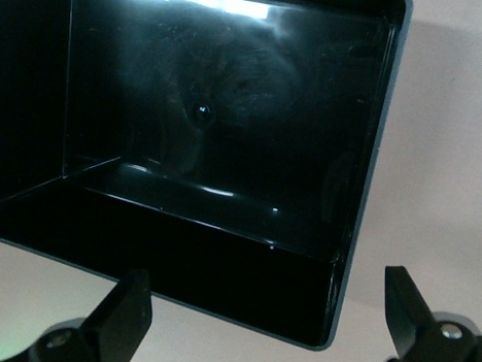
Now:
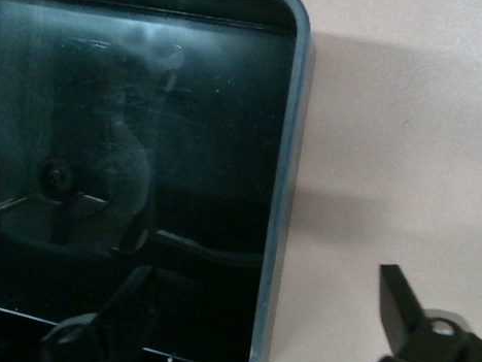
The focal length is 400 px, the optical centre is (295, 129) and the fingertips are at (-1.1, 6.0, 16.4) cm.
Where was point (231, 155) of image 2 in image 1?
[330, 99]
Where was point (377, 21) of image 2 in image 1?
[436, 11]
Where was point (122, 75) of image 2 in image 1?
[256, 42]
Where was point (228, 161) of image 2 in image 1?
[327, 104]
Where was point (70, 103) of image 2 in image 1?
[217, 60]
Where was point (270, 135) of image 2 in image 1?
[363, 92]
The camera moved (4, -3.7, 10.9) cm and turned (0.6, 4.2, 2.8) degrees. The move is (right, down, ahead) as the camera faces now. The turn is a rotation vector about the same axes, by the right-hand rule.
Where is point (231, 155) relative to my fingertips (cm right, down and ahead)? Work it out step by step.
Match in image 1: (330, 99)
Lens distortion: small
Without the rotation = (330, 99) rotated by (-0.6, -4.2, -2.8) degrees = (299, 102)
Parallax in x = 299 − 231 = 68 px
Pixels from centre = 299 − 295 = 4 px
Depth = (focal length × move right − pixels from centre × move ahead) ÷ parallax = (400 × 4 − 4 × 10.9) ÷ 68 = (1600 − 43.6) ÷ 68 = 1556.4 ÷ 68 = 22.9 cm
Right of the camera = (x − centre x) × depth ÷ focal length = (231 − 295) × 22.9 ÷ 400 = -3.7 cm
Down from the camera = (y − centre y) × depth ÷ focal length = (155 − 129) × 22.9 ÷ 400 = 1.5 cm
From the fingertips = (right, down, depth) − fingertips = (-3.7, 1.5, 22.9) − (-1.1, 6.0, 16.4) = (-2.6, -4.5, 6.5) cm
Between the fingers? no
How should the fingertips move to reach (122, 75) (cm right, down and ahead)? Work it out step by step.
Match in image 1: (256, 42)
Lens distortion: small
Without the rotation = (256, 42) rotated by (-0.6, -4.2, -2.8) degrees = (222, 48)
Parallax in x = 222 − 122 = 100 px
Pixels from centre = 222 − 295 = -73 px
Depth = (focal length × move right − pixels from centre × move ahead) ÷ parallax = (400 × 4 − (-73) × 10.9) ÷ 100 = (1600 − (-795.7)) ÷ 100 = 2395.7 ÷ 100 = 24.0 cm
Right of the camera = (x − centre x) × depth ÷ focal length = (122 − 295) × 24.0 ÷ 400 = -10.4 cm
Down from the camera = (y − centre y) × depth ÷ focal length = (75 − 129) × 24.0 ÷ 400 = -3.2 cm
From the fingertips = (right, down, depth) − fingertips = (-10.4, -3.2, 24.0) − (-1.1, 6.0, 16.4) = (-9.3, -9.2, 7.6) cm
Between the fingers? no
